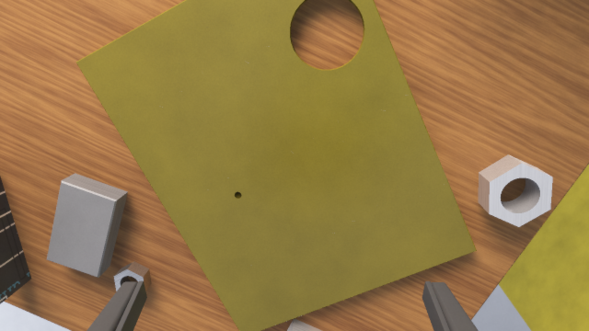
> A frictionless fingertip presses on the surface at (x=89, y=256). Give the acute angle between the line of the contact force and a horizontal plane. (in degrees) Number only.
90
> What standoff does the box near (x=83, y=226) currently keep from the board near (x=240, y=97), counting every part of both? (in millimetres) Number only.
20
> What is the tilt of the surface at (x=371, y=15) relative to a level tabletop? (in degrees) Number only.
0
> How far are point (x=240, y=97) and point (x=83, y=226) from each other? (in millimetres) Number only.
124
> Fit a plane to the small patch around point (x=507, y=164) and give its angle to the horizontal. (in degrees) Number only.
90
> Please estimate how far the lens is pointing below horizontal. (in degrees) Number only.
73
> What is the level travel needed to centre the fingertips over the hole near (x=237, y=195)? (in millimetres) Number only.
36
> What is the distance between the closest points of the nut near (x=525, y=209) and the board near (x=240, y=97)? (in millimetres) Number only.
12
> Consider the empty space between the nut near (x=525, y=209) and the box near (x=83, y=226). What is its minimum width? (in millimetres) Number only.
210
